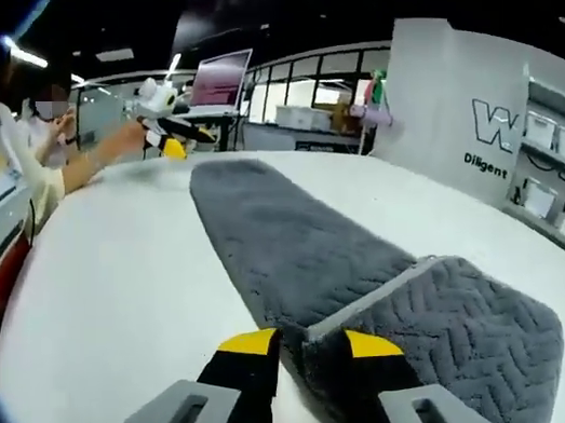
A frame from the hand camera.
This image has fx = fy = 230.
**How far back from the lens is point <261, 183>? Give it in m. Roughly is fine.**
0.36 meters

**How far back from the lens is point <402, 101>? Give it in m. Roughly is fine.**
2.23 meters

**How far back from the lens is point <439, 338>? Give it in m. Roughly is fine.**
0.10 meters

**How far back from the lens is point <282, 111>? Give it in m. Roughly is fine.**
2.44 meters

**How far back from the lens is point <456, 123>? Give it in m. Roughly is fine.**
1.82 meters

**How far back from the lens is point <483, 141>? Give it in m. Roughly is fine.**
1.62 meters

